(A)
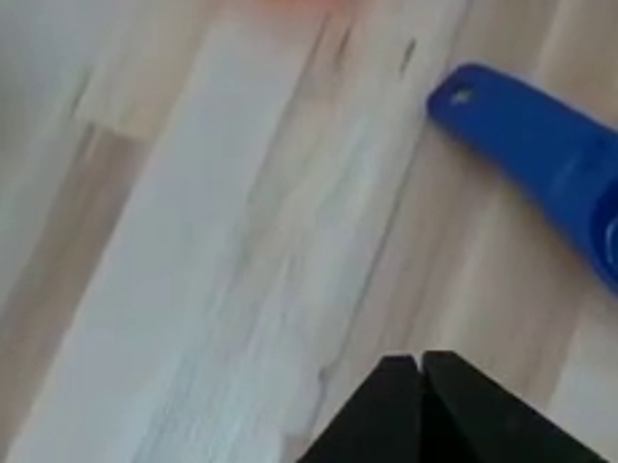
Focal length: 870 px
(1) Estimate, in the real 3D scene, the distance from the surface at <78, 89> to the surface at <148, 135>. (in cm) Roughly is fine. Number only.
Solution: 4
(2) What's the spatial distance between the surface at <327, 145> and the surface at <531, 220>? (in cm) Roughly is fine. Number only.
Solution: 8
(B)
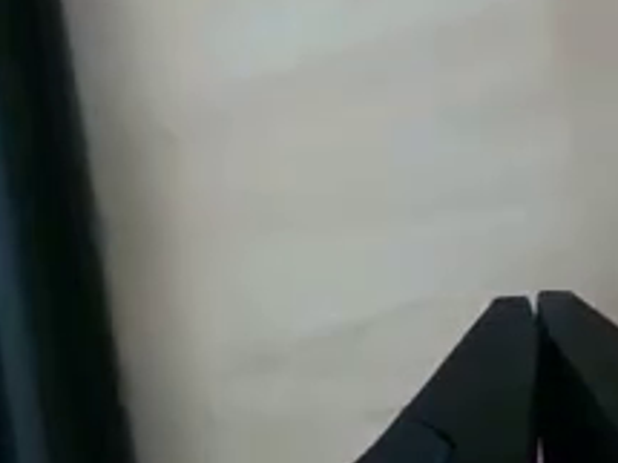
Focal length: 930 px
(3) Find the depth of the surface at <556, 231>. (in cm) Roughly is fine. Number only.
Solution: 14
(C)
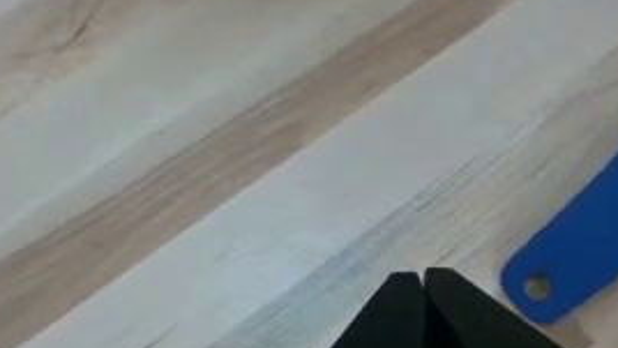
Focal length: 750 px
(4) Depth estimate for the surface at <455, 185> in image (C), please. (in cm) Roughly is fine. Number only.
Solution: 30
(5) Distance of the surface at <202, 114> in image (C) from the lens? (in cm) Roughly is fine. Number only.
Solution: 32
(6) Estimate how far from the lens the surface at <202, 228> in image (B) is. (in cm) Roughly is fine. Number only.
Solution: 17
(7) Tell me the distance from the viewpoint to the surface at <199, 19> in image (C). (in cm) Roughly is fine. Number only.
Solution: 33
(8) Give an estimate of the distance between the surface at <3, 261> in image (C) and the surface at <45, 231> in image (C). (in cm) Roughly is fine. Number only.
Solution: 2
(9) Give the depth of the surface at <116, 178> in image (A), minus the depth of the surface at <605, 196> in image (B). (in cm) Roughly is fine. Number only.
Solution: 21
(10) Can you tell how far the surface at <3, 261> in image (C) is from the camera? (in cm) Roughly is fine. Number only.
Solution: 30
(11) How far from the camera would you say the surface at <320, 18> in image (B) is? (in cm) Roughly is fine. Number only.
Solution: 16
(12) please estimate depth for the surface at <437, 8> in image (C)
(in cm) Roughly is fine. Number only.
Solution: 33
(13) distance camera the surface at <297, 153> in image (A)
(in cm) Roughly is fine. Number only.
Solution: 34
